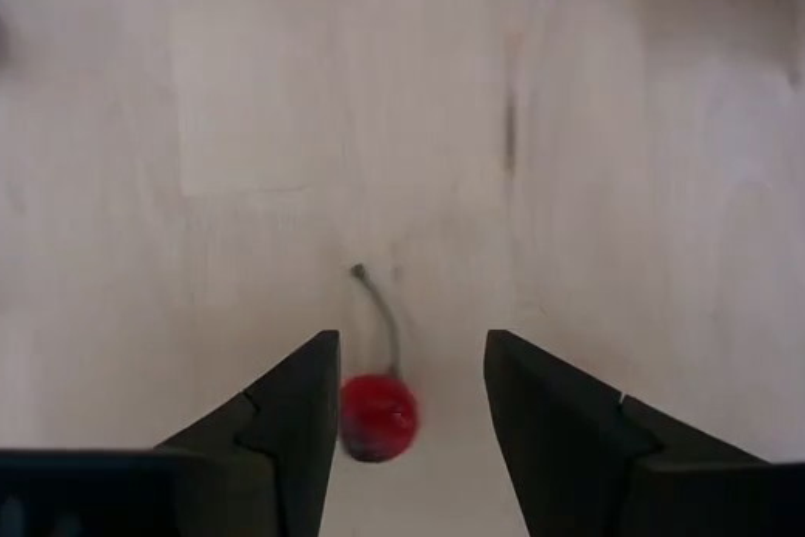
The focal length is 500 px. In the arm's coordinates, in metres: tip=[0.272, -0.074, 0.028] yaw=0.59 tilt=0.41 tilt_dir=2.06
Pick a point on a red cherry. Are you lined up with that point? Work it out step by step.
Red cherry: at (376, 417)
Spot straight below the gripper: (384, 337)
Gap right in the picture ≈ -0.004 m
Gap up in the picture ≈ -0.018 m
Picture right, in the arm's axes = (cos(yaw), sin(yaw)) = (cos(0.59), sin(0.59)) = (0.831, 0.556)
Picture up, in the arm's axes = (-sin(yaw), cos(yaw)) = (-0.556, 0.831)
Move = gap right * picture right + gap up * picture up = -0.004 * (0.831, 0.556) + (-0.018) * (-0.556, 0.831) = (0.007, -0.017) m
Target = tip + move = (0.272, -0.074) + (0.007, -0.017) = (0.279, -0.091) m
Length of the move = sqrt(0.007^2 + (-0.017)^2) = 0.018 m
Lined up (within 0.02 m)? 0.018 < 0.02, so yes
